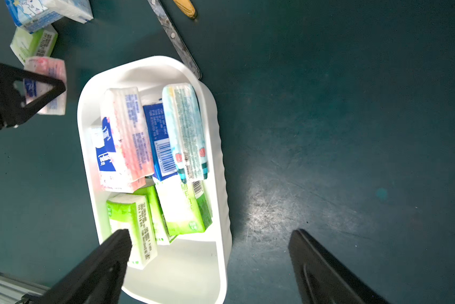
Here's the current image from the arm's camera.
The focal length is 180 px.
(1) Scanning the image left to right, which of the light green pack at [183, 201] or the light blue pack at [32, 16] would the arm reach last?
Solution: the light green pack
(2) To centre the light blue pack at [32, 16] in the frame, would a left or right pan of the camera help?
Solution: left
